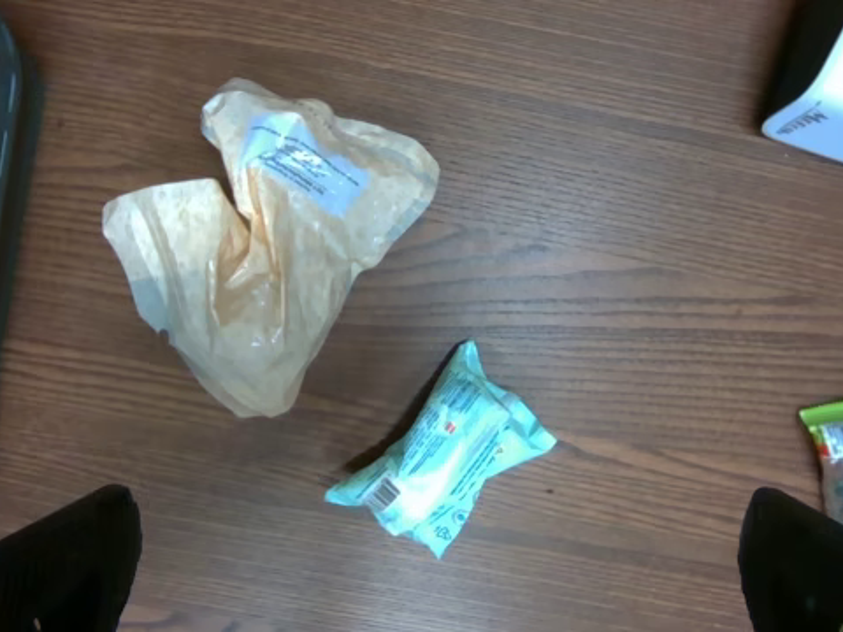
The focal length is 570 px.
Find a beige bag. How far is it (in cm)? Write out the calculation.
Location: (241, 274)
Endpoints: (173, 343), (331, 111)
Span in pixels = √((331 - 173)² + (343 - 111)²) = 281 px
Actual span ≈ 15.9 cm
Depth = focal length × actual span / span in pixels = 570 × 15.9 / 281 = 32.3 cm
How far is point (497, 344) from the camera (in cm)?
37.7
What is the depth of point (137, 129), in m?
0.354
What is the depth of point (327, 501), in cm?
37.7
